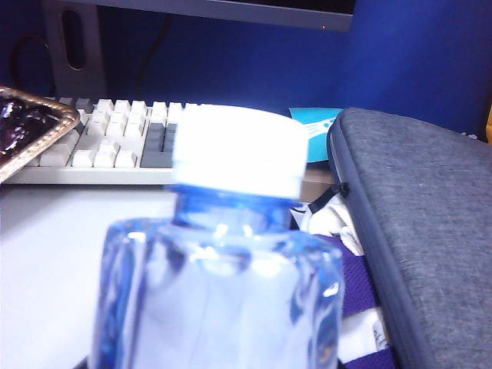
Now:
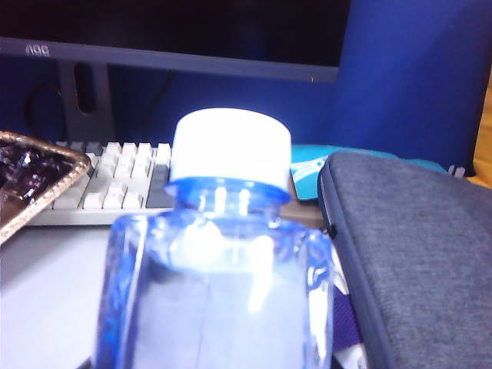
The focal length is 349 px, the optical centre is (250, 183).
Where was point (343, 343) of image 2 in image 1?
[356, 307]
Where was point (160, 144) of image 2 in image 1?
[155, 103]
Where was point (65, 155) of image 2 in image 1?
[52, 108]
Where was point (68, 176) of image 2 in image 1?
[55, 130]
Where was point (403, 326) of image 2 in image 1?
[427, 287]
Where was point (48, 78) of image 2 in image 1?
[34, 29]
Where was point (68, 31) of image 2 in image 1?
out of view
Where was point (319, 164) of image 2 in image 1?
[326, 126]
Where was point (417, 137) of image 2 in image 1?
[428, 100]
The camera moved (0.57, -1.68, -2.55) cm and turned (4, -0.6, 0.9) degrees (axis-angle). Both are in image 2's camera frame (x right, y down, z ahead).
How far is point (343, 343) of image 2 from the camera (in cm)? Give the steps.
In image 1: (356, 307)
Lens distortion: small
Corrected for the turn = (356, 307) rotated by (-4, 0.6, -0.9) degrees = (365, 334)
Disparity in x = 365 − 343 = 22 px
Pixels from centre = 365 − 250 = 115 px
Depth = (focal length × move right − pixels from centre × move ahead) / disparity = (349 × 0.57 − 115 × (-2.55)) / 22 = (198.93 − (-293.25)) / 22 = 492.18 / 22 = 22.4 cm
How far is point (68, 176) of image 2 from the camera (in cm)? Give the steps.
In image 1: (55, 130)
Lens distortion: small
Corrected for the turn = (55, 130) rotated by (-4, 0.6, -0.9) degrees = (61, 158)
Disparity in y = 158 − 176 = -18 px
Pixels from centre = 158 − 183 = -25 px
Depth = (focal length × move down − pixels from centre × move ahead) / disparity = (349 × (-1.68) − (-25) × (-2.55)) / (-18) = (-586.32 − 63.75) / (-18) = -650.07 / (-18) = 36.1 cm
